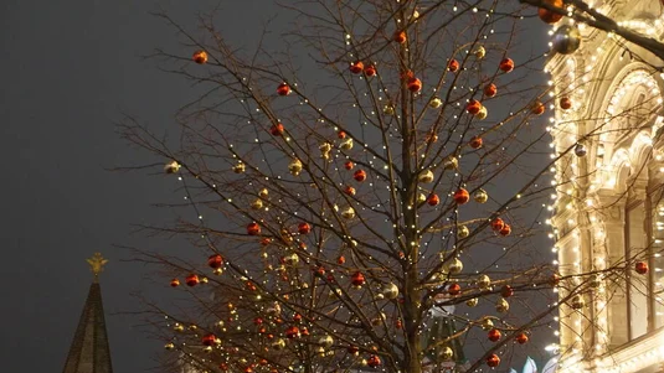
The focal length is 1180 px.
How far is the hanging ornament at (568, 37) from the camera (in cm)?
666.4
